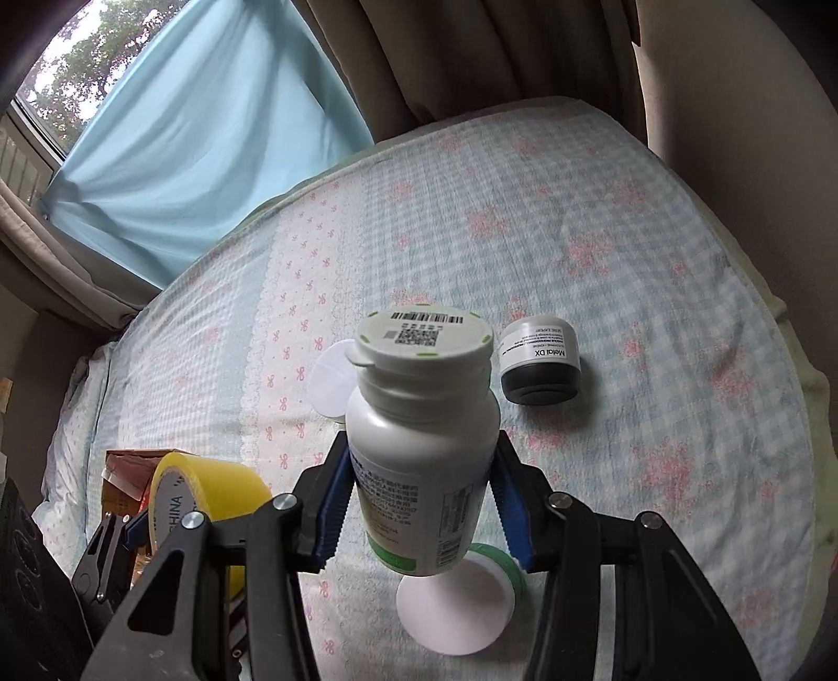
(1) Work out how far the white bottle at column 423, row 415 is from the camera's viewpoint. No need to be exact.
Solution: 8 centimetres
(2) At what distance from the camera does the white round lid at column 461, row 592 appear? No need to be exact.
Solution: 14 centimetres
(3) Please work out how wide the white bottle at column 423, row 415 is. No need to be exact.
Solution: 4 centimetres
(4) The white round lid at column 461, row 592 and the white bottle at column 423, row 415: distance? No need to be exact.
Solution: 13 centimetres
